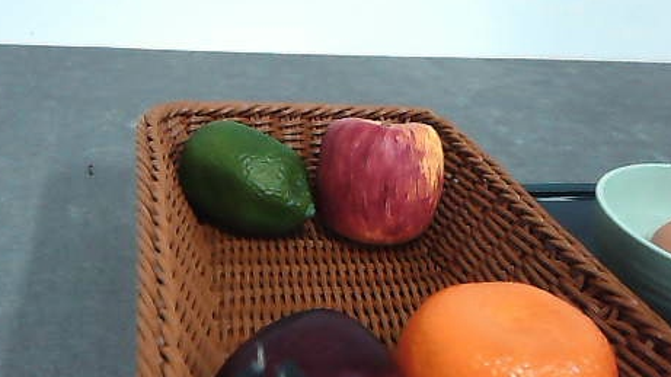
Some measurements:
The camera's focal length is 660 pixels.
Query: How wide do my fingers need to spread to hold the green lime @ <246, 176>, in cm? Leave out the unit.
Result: 5.8
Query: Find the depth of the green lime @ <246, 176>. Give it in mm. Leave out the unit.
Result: 352
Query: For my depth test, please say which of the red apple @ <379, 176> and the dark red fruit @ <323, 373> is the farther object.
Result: red apple
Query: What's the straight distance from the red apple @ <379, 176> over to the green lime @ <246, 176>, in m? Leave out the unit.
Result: 0.070
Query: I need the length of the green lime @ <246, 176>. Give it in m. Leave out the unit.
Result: 0.083
